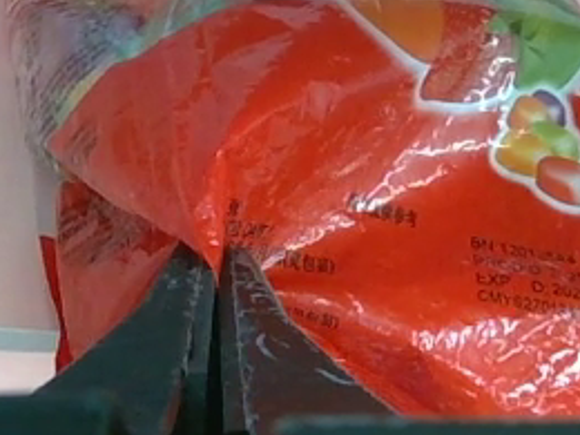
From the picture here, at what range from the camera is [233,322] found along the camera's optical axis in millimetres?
107

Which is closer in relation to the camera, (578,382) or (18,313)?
(578,382)

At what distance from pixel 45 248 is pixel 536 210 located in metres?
0.106

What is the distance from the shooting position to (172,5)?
16.0cm

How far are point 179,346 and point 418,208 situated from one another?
7.7 centimetres

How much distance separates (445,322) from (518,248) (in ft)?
0.079

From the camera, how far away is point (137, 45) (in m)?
0.156

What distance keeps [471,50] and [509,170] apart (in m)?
0.025

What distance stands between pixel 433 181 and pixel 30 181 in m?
0.097

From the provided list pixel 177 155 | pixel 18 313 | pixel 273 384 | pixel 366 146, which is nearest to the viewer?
pixel 273 384

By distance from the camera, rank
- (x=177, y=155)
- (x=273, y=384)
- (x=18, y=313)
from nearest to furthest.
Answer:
1. (x=273, y=384)
2. (x=177, y=155)
3. (x=18, y=313)

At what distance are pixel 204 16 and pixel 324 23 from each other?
2.2 centimetres

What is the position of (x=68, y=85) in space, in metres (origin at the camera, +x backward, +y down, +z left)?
(-0.162, -0.025, 0.042)

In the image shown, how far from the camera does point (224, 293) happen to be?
119 mm

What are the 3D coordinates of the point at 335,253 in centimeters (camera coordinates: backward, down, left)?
(-15.2, 0.6, -0.8)

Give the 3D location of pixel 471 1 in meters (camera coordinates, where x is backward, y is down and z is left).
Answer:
(-0.174, -0.043, -0.036)

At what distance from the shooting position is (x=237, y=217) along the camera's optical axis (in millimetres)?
138

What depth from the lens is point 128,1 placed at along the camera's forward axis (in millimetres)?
169

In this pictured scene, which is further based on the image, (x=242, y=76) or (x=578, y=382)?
(x=578, y=382)

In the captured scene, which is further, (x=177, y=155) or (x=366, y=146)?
(x=366, y=146)

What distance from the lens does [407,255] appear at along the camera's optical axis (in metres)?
0.160

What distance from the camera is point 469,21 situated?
0.564 feet

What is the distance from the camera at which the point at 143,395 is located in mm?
84
